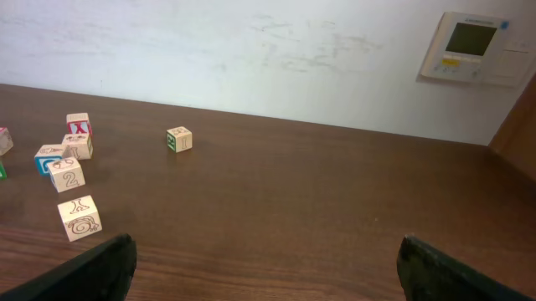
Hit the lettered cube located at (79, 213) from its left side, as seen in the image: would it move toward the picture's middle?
Yes

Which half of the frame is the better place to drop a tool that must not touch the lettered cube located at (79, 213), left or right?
Right

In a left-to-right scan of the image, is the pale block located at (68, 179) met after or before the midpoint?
Before

